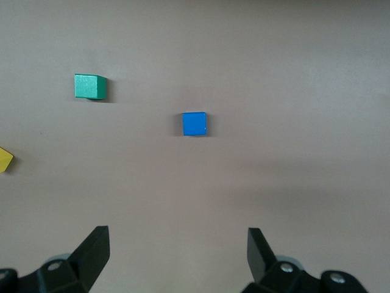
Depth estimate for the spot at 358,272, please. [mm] 632 millimeters
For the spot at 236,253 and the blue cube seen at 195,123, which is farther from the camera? The spot at 236,253
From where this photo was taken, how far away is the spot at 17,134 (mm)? 566 millimeters
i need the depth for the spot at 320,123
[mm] 565 millimeters
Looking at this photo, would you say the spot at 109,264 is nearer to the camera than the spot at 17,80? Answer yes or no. No
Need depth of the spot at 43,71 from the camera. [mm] 541 millimeters
